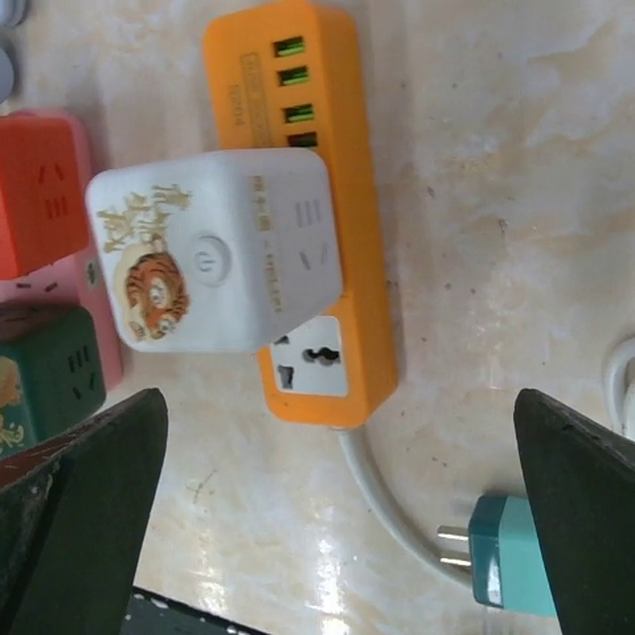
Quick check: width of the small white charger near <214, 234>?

7.5 centimeters

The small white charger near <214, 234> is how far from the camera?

15.5 centimeters

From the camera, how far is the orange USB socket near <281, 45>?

19.7 centimeters

